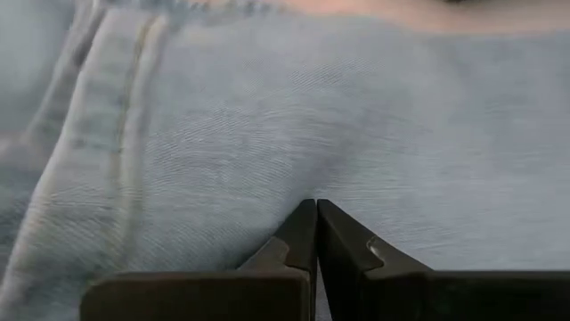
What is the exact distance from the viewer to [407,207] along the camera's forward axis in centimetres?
12.6

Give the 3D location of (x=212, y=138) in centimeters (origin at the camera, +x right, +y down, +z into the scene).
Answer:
(-3.0, -1.0, 11.5)

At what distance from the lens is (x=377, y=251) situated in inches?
2.59

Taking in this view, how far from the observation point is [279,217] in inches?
4.32

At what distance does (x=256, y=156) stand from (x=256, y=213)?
0.075 feet

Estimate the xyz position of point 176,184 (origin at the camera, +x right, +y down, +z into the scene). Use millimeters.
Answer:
(-41, 8, 107)

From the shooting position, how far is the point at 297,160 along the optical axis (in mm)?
119

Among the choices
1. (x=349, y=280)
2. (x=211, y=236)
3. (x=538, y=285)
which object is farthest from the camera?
(x=211, y=236)

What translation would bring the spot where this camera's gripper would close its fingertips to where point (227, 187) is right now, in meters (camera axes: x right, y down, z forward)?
(-0.033, -0.010, 0.000)

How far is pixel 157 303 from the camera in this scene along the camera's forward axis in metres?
0.036

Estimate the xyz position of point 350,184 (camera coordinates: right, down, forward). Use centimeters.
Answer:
(2.7, 0.9, 12.5)

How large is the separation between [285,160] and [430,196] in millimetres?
69

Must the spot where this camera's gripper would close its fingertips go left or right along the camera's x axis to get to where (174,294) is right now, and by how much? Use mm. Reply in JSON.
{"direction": "left", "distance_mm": 24}

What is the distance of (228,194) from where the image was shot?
10.9cm

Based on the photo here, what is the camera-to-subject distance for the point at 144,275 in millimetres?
36

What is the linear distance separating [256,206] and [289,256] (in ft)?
0.153

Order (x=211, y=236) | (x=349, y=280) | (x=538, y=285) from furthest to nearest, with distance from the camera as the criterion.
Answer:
1. (x=211, y=236)
2. (x=349, y=280)
3. (x=538, y=285)

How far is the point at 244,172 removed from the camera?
113 millimetres

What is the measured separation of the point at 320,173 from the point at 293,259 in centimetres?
6.3

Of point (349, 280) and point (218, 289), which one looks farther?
point (349, 280)

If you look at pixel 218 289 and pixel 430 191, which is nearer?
pixel 218 289

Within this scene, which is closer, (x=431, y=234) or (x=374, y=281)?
(x=374, y=281)

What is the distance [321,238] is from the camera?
0.292 ft

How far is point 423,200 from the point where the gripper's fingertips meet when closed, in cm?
5.4

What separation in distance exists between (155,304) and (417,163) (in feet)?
0.414
